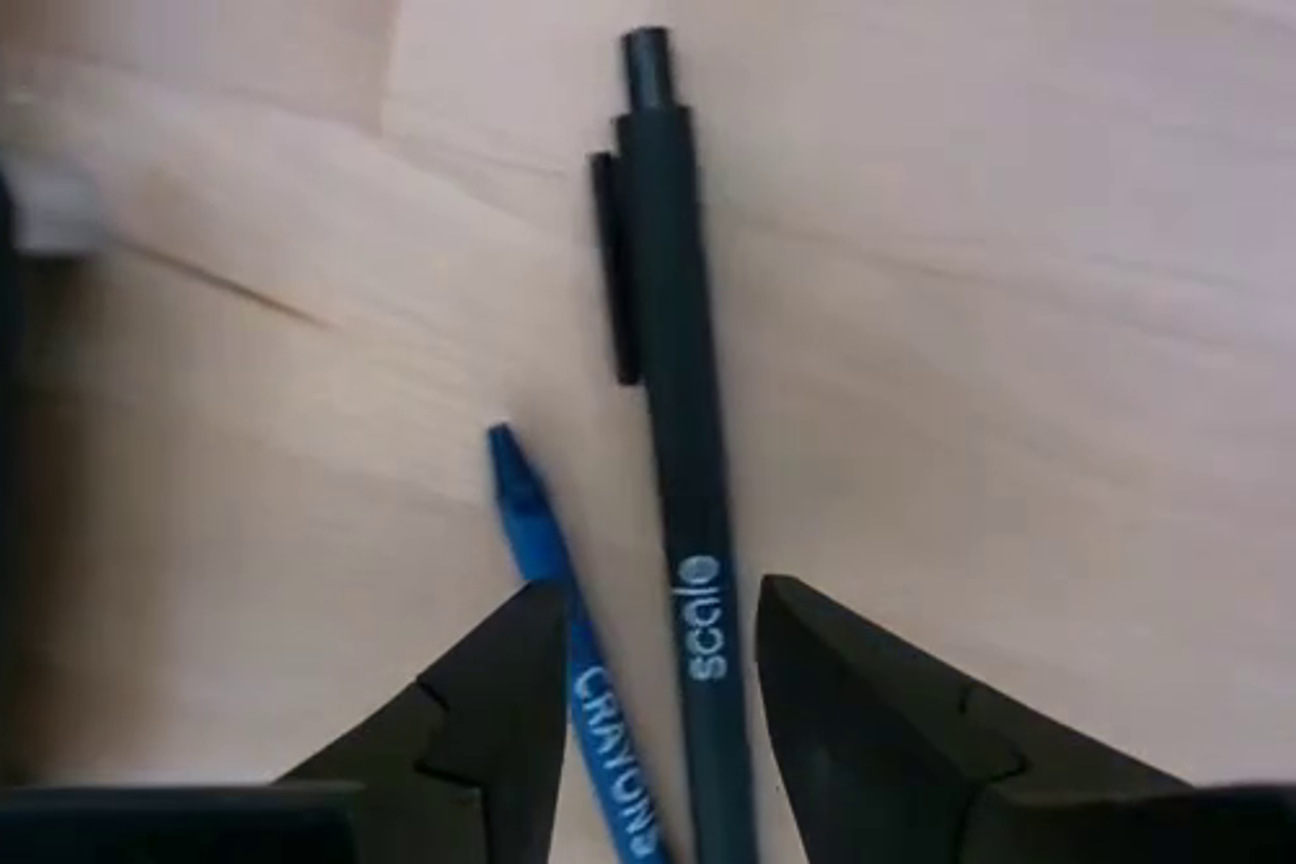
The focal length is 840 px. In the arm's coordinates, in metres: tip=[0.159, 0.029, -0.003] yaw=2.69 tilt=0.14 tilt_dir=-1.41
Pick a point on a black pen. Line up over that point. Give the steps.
Black pen: pixel (679, 466)
Spot straight below the gripper: (656, 596)
Gap right in the image ~ 0.003 m
Gap up in the image ~ 0.018 m
Image right, in the arm's axes = (cos(yaw), sin(yaw)) = (cos(2.69), sin(2.69)) = (-0.900, 0.436)
Image up, in the arm's axes = (-sin(yaw), cos(yaw)) = (-0.436, -0.900)
Move = gap right * image right + gap up * image up = 0.003 * (-0.900, 0.436) + 0.018 * (-0.436, -0.900) = (-0.011, -0.015) m
New position = tip + move = (0.159, 0.029) + (-0.011, -0.015) = (0.148, 0.014) m
Distance to move = sqrt((-0.011)**2 + (-0.015)**2) = 0.019 m
Lined up to begin with (within 0.02 m)? 0.019 < 0.02, so yes
